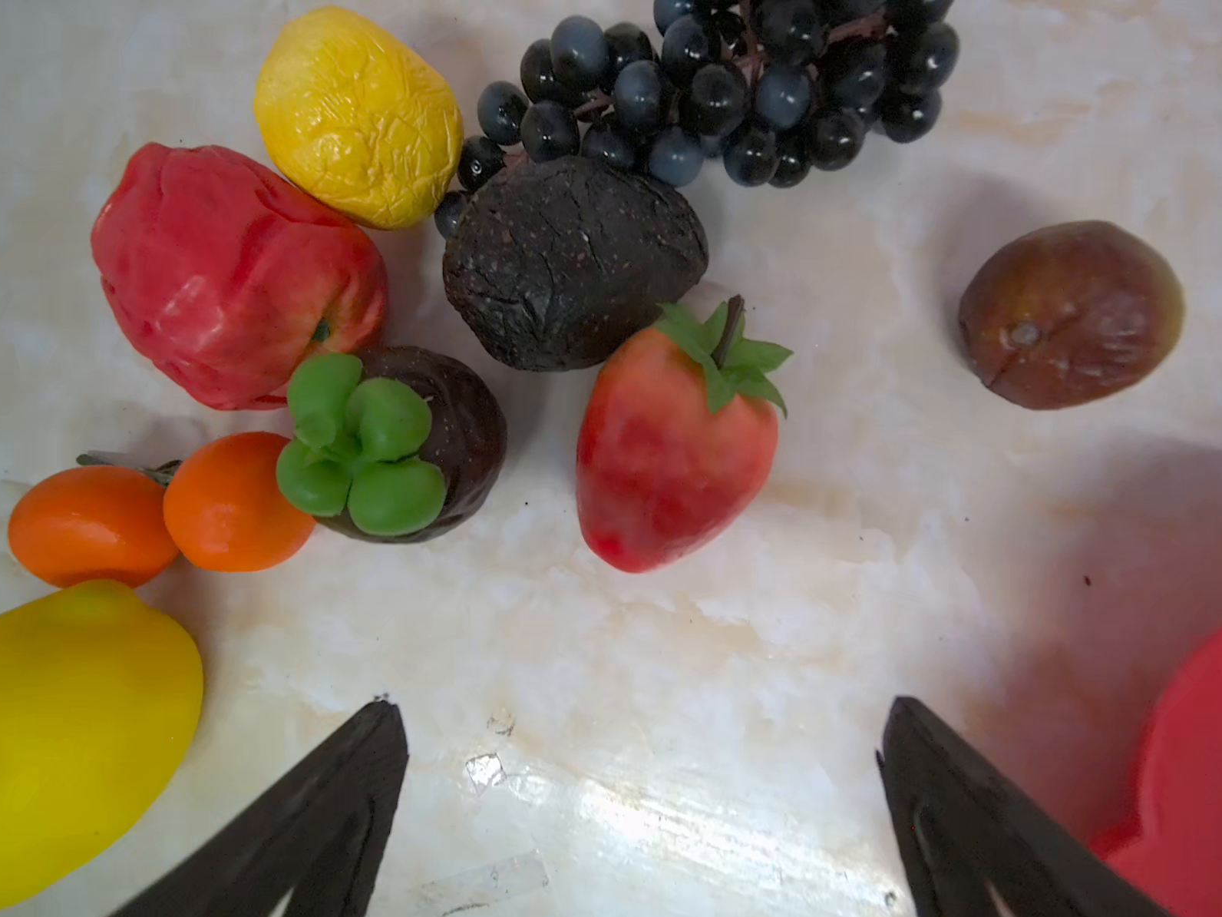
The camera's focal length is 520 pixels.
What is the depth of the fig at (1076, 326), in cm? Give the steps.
True size ≈ 4.9 cm
Edge pixels: (1042, 228), (1101, 397)
Size in pixels = sqrt((1101 - 1042)^2 + (397 - 228)^2) = 179 px
Distance = focal length * true size / size in pixels = 520 * 4.9 / 179 = 14.2 cm
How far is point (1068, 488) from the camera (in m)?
0.18
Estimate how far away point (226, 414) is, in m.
0.20
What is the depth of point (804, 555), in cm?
18.1
